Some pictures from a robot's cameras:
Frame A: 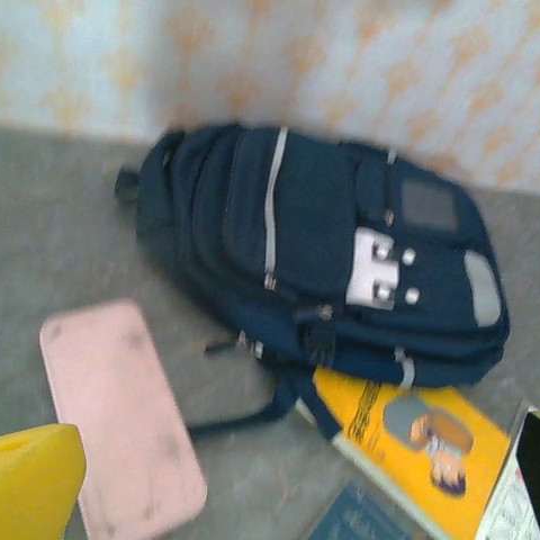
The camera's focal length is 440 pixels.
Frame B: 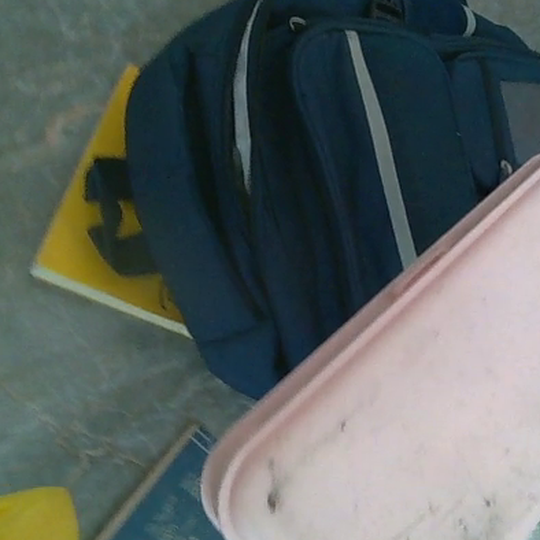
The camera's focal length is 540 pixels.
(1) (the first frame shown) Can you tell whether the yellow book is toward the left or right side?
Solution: Right.
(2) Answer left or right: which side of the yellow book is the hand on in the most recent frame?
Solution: Right.
